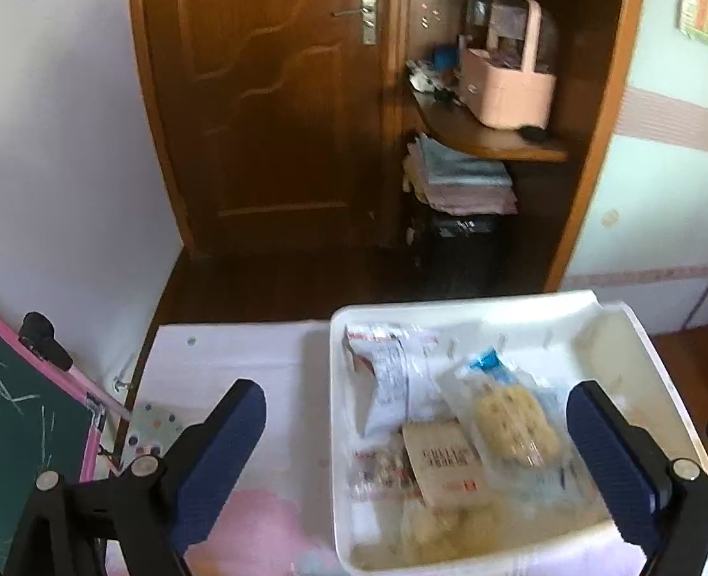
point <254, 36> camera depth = 1.06m
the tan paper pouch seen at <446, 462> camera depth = 0.30m
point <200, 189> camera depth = 1.45m
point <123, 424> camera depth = 1.01m
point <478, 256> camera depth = 1.18m
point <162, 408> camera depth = 0.41m
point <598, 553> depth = 0.25m
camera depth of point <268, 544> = 0.30m
